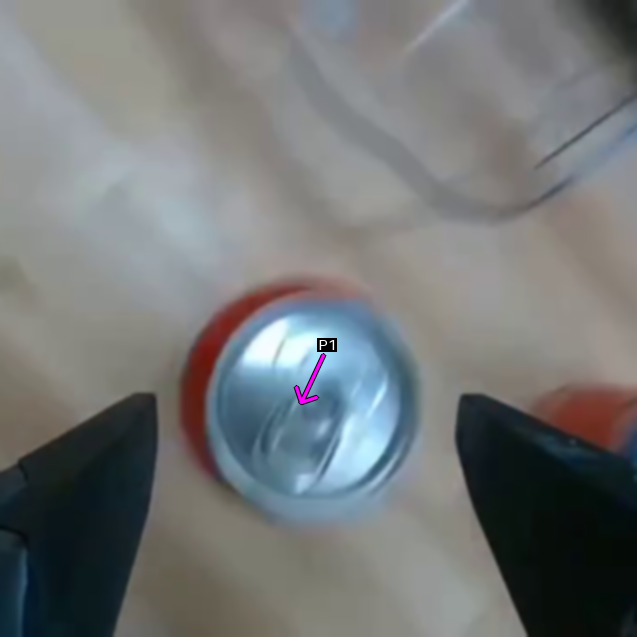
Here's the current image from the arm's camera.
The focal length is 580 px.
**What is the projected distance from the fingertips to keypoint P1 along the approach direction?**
Keypoint P1 is 9.1 cm ahead.

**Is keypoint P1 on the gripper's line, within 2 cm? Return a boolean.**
false

